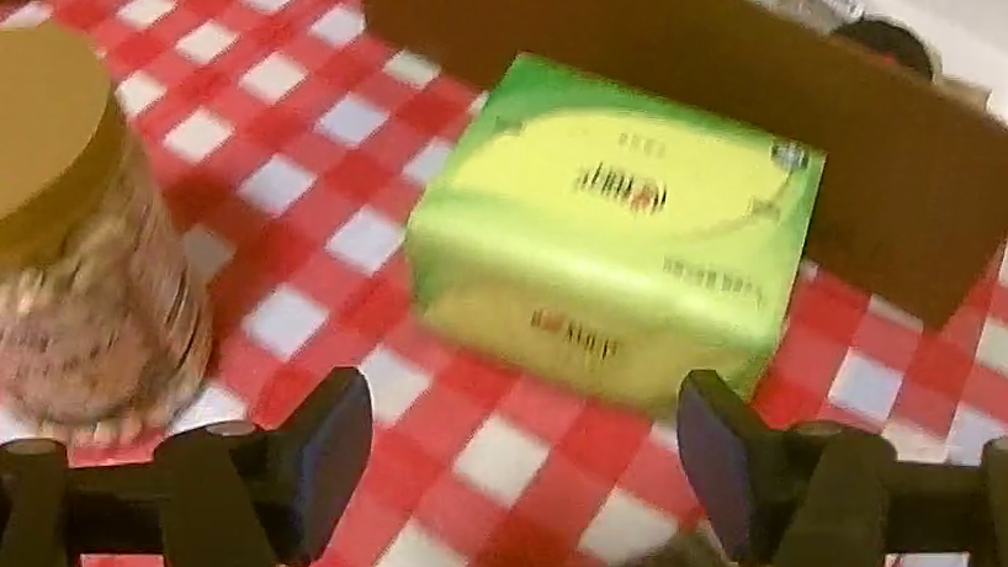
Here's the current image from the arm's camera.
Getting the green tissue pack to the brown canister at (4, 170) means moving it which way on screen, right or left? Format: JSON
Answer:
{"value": "left"}
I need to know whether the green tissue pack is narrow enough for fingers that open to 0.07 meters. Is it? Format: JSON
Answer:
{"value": false}
